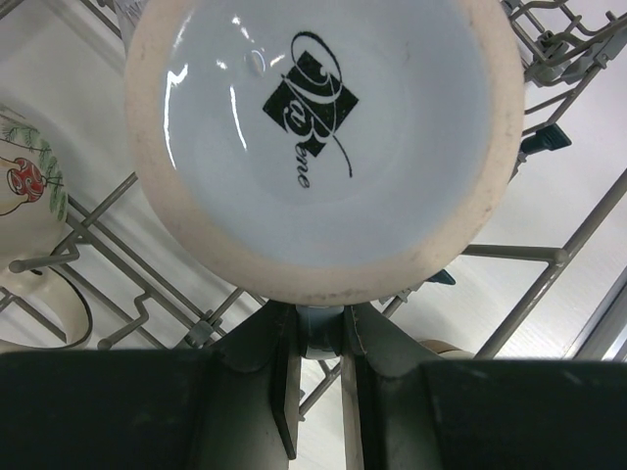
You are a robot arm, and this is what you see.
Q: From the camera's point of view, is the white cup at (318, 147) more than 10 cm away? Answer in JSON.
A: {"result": false}
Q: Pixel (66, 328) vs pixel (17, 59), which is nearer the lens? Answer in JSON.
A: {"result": "pixel (66, 328)"}
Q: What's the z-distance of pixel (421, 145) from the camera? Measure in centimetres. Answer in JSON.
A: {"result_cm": 6.7}
